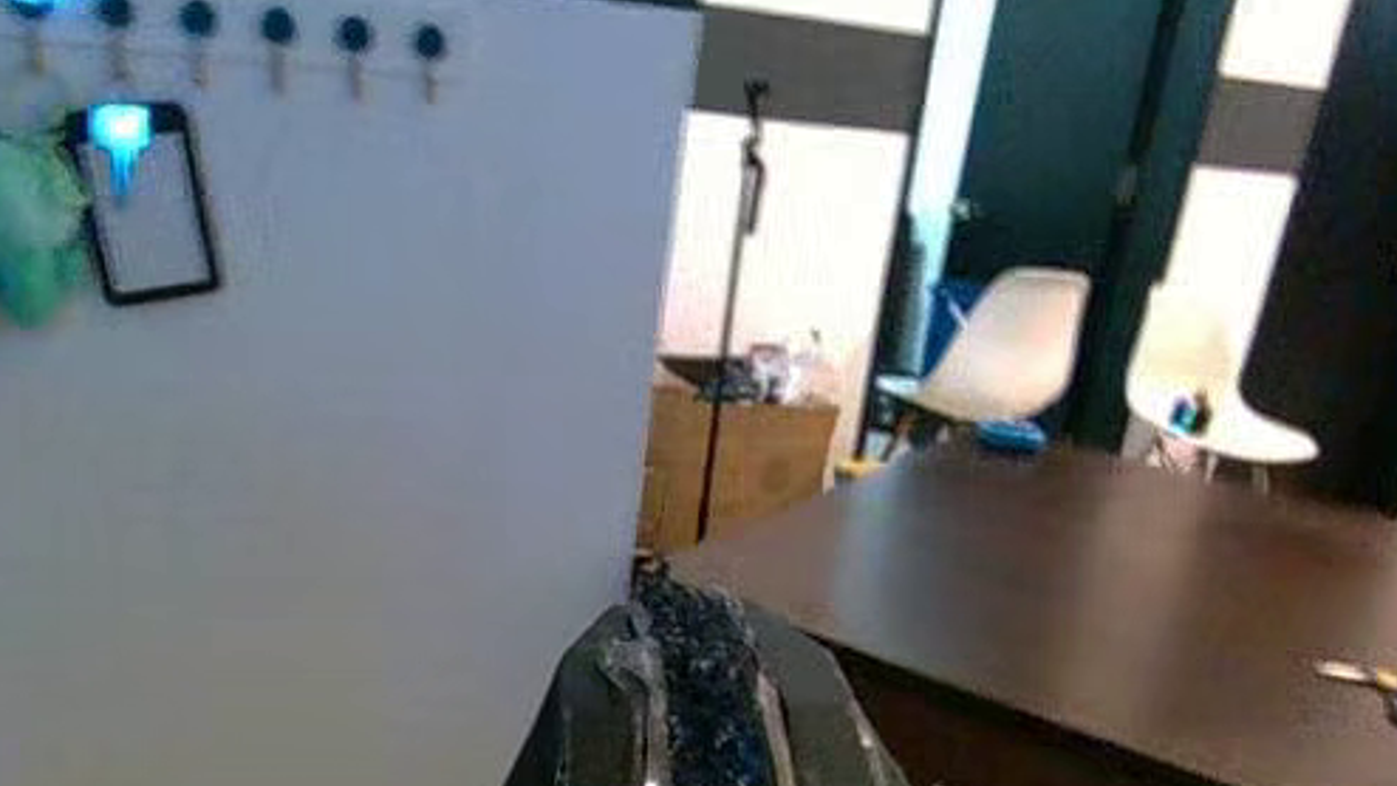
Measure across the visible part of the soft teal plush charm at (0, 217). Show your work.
Physical span: about 8.2 cm
Edge pixels: (0, 137), (0, 312)
Span in pixels = 312 - 137 = 175 px
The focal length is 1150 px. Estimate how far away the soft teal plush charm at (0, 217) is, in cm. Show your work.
Depth = focal length * physical span / span in pixels = 1150 * 8.2 / 175 = 53.9 cm
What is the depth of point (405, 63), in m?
0.587
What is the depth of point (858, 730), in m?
0.086
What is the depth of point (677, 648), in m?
0.086
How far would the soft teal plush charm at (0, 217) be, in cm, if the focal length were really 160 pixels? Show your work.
Depth = focal length * physical span / span in pixels = 160 * 8.2 / 175 = 7.5 cm
